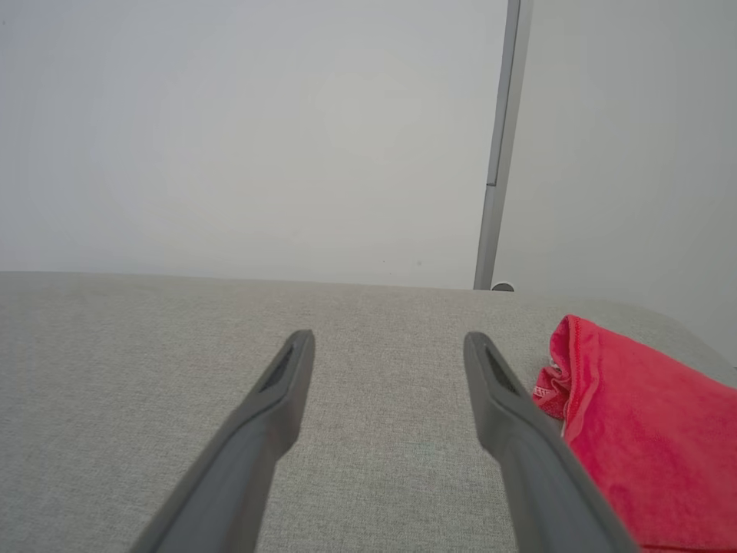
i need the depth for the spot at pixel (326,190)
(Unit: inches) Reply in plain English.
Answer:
The z-distance from the camera to the spot at pixel (326,190) is 24.7 in.
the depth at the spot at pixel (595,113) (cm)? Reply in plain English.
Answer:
Relative to the camera, the spot at pixel (595,113) sits at a depth of 54.5 cm.
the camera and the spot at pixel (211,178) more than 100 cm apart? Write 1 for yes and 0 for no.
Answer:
0
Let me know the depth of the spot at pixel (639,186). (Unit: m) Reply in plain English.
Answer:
Seen from the camera, the spot at pixel (639,186) lies at a depth of 0.578 m.
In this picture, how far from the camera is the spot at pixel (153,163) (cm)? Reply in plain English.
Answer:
Looking through the camera, the spot at pixel (153,163) is about 63.9 cm away.
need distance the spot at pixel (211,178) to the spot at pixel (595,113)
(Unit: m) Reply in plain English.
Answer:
The spot at pixel (595,113) lies at a distance from the spot at pixel (211,178) of about 0.614 m.
